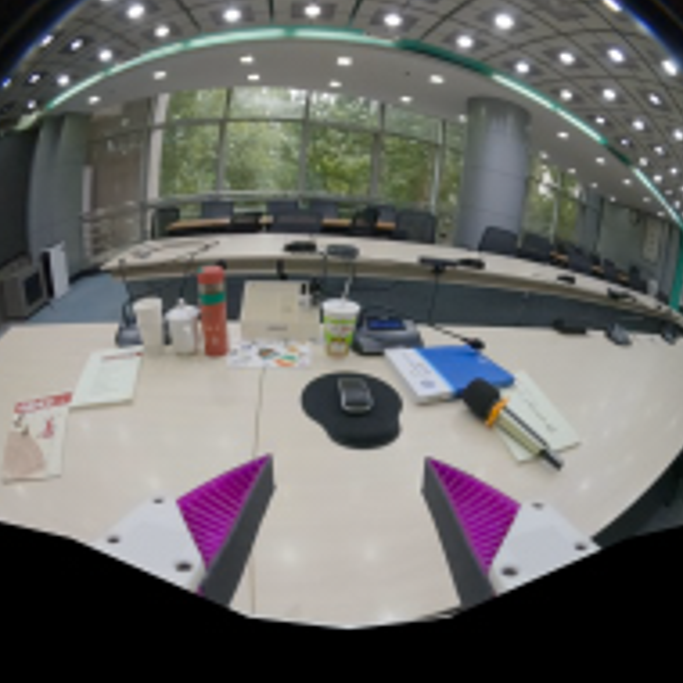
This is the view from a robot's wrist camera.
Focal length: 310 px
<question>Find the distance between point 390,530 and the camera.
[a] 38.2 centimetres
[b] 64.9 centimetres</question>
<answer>a</answer>
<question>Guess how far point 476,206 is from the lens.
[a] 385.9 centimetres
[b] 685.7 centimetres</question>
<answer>a</answer>
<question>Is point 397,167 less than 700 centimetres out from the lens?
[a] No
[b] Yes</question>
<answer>b</answer>
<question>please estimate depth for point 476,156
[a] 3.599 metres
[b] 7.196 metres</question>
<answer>a</answer>
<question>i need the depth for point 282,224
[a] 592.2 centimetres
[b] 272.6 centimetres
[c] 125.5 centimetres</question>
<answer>b</answer>
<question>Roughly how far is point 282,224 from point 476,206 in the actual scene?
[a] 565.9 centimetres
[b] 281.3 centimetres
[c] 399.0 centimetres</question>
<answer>b</answer>
